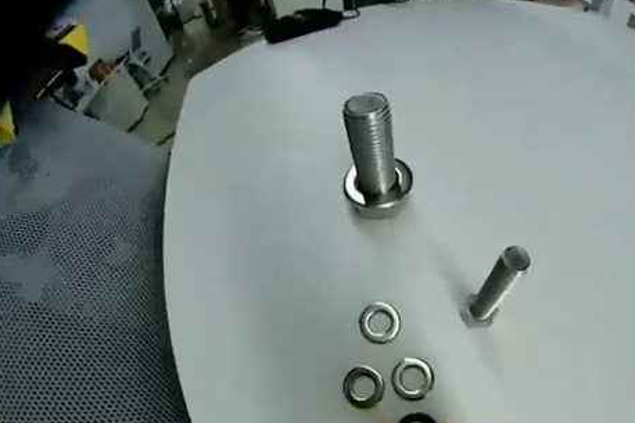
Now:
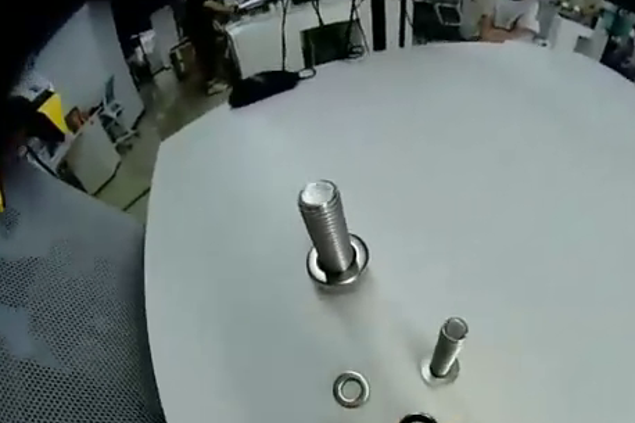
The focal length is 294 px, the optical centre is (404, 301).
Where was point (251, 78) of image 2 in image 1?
[290, 16]
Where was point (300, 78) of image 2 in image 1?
[343, 17]
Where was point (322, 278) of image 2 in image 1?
[359, 199]
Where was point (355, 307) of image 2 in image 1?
[392, 234]
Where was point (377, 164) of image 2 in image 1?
[424, 98]
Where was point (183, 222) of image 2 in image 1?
[211, 148]
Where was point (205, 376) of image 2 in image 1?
[221, 302]
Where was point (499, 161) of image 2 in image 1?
[551, 111]
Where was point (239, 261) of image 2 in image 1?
[268, 184]
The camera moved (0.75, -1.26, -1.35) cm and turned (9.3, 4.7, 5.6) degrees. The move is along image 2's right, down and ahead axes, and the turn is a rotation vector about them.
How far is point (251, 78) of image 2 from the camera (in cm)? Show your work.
Match in image 1: (290, 16)
Lens distortion: too large to triangulate
Estimated depth ≈ 29.7 cm
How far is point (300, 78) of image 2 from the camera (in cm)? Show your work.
Match in image 1: (343, 17)
Lens distortion: too large to triangulate
Estimated depth ≈ 34.6 cm
